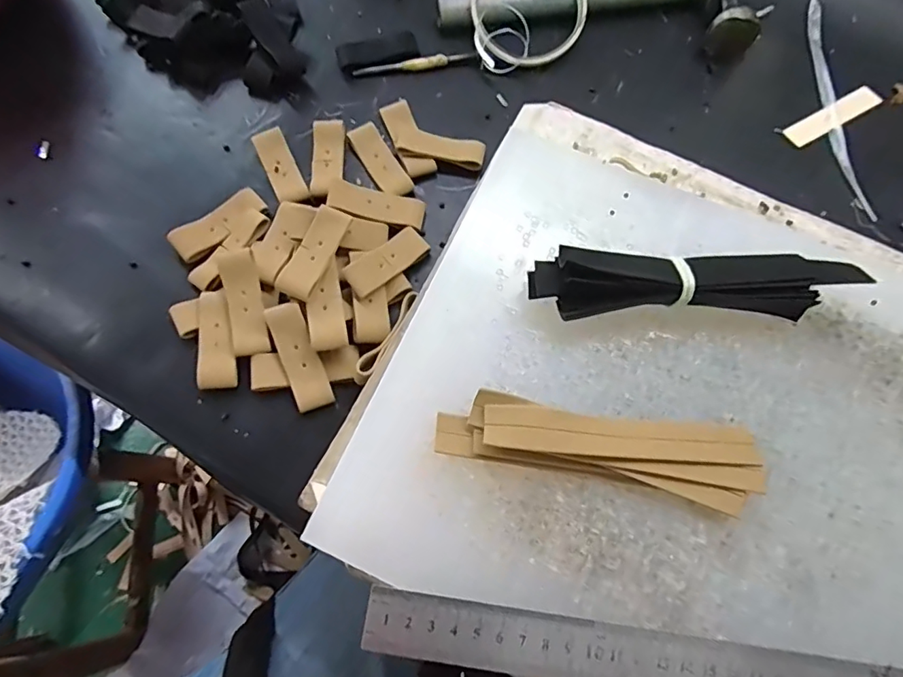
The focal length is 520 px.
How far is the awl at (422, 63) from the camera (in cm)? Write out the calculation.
Opposite edges: (352, 76), (476, 54)
Physical size ≈ 9.4 cm
Size in pixels = √((476 − 352)² + (76 − 54)²) = 126 px
Depth = focal length × physical size ÷ size in pixels = 520 × 9.4 ÷ 126 = 38.8 cm
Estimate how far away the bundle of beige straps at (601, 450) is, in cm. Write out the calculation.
Opposite edges: (437, 414), (766, 483)
Physical size ≈ 15.9 cm
Size in pixels = √((766 − 437)² + (483 − 414)²) = 336 px
Depth = focal length × physical size ÷ size in pixels = 520 × 15.9 ÷ 336 = 24.6 cm
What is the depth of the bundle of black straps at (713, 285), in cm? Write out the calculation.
Opposite edges: (528, 283), (874, 283)
Physical size ≈ 17.8 cm
Size in pixels = 874 − 528 = 346 px
Depth = focal length × physical size ÷ size in pixels = 520 × 17.8 ÷ 346 = 26.8 cm
